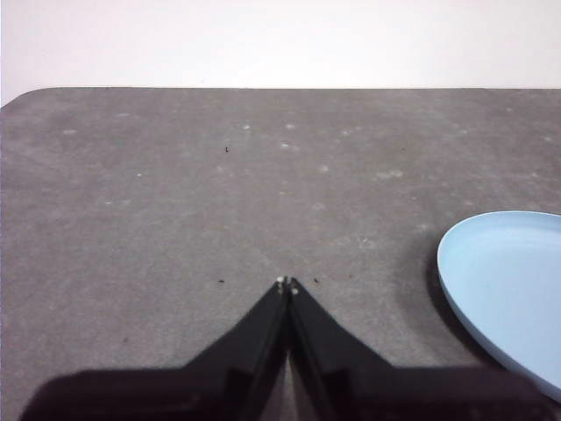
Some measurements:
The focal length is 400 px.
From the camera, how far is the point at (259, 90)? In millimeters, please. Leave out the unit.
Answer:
746
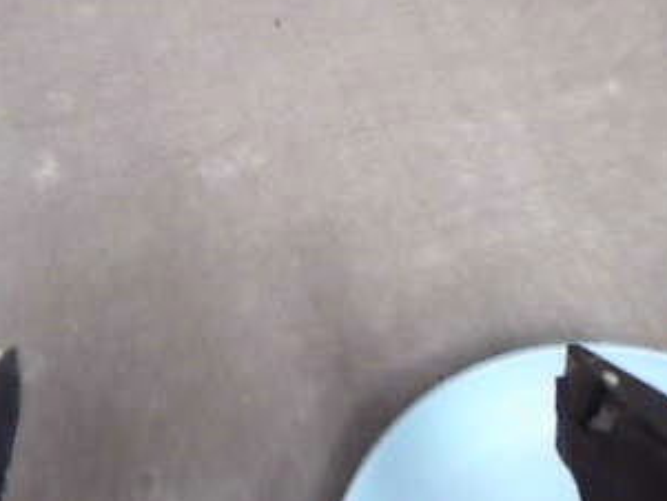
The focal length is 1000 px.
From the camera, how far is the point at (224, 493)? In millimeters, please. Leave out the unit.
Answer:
350
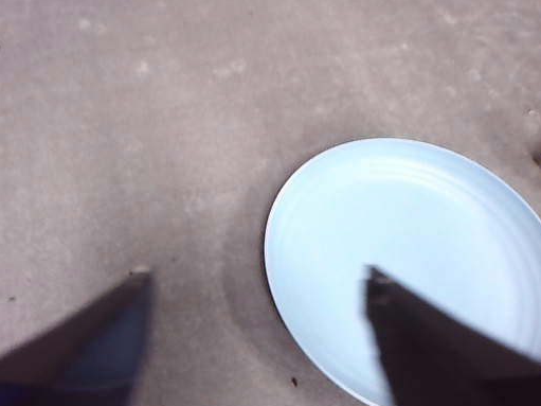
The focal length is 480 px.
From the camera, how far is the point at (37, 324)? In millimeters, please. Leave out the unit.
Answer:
297
